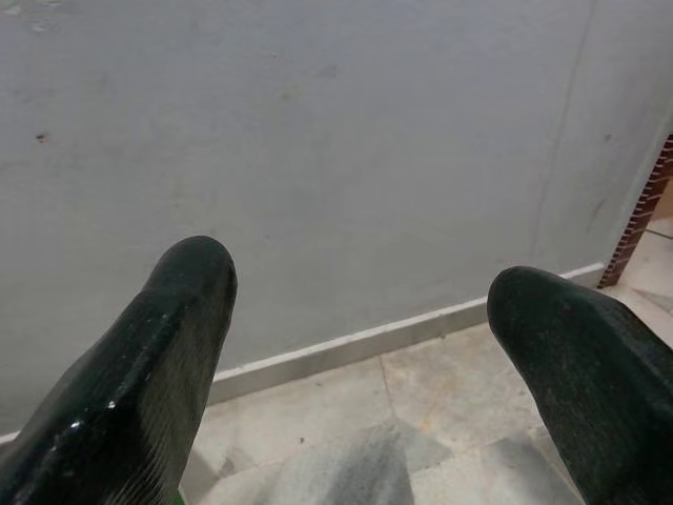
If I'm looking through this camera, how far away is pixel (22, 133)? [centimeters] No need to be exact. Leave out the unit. 57
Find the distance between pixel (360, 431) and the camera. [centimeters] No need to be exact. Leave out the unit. 92
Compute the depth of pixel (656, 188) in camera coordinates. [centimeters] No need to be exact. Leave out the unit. 103
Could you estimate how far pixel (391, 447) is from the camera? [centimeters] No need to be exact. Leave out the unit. 89
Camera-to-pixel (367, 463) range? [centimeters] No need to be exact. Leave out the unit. 87
